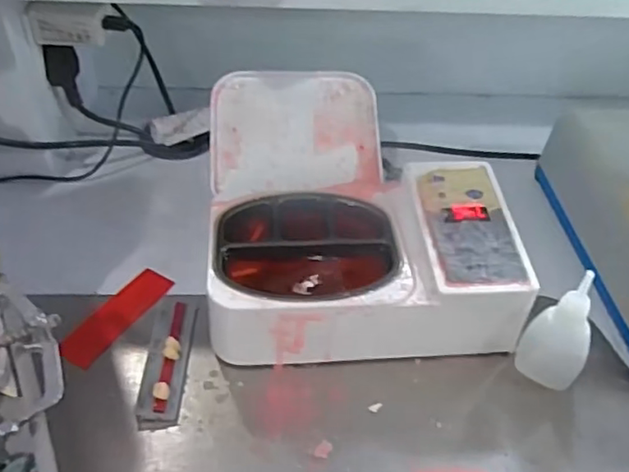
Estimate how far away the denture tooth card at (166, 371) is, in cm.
35.4
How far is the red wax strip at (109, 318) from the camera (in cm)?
37.9
